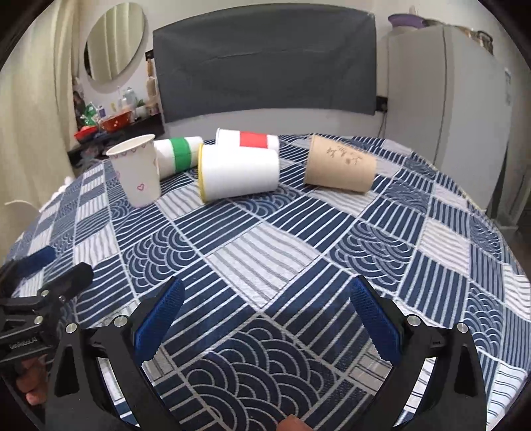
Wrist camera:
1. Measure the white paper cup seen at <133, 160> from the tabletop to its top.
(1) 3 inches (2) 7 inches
1
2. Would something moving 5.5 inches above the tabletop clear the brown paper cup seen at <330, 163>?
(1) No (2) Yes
2
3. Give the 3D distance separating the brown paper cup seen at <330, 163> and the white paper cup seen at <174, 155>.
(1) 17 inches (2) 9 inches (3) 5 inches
2
